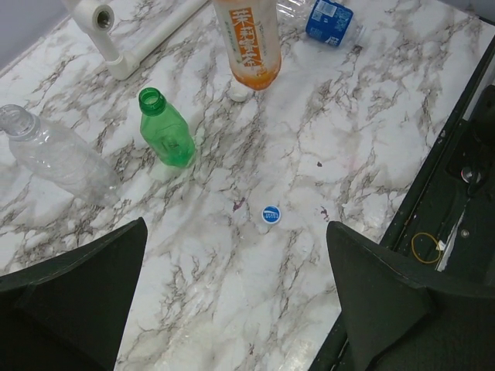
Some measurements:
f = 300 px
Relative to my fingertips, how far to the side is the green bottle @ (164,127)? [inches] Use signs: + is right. -4.0
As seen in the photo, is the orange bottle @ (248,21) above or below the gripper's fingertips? above
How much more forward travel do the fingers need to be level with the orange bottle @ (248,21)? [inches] 9.7
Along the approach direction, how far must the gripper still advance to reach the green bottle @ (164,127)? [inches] 8.8
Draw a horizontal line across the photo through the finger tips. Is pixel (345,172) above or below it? above
